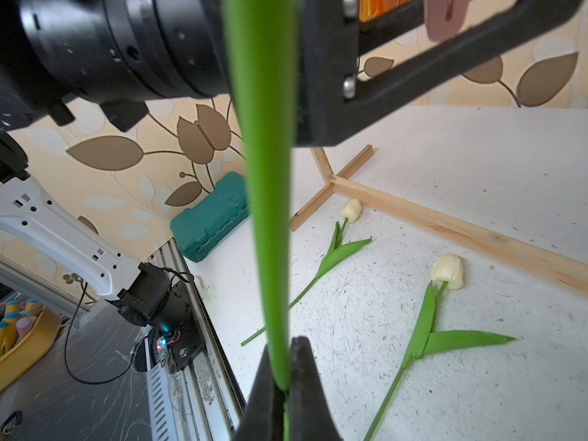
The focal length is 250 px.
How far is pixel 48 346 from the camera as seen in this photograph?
62.2 centimetres

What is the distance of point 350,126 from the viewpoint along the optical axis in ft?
0.28

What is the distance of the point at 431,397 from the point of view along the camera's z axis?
278 mm

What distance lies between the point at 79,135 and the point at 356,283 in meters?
0.67

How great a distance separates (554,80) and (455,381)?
1.654 feet

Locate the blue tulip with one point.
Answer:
[264, 191]

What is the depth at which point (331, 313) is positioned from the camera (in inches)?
15.22

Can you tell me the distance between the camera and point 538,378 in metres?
0.26

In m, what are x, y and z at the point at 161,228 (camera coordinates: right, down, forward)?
(-0.398, 0.022, 0.720)

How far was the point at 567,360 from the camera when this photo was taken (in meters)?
0.26

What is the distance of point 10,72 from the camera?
0.350ft

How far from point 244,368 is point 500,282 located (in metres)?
0.37

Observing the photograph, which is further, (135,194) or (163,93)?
(135,194)

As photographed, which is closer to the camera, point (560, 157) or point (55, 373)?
point (560, 157)

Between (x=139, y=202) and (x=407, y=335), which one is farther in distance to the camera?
(x=139, y=202)

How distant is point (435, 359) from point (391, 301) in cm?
8.0

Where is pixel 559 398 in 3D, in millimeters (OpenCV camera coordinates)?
(244, 154, 242)

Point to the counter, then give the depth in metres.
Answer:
(496, 161), 0.441 metres

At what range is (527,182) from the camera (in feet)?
1.29
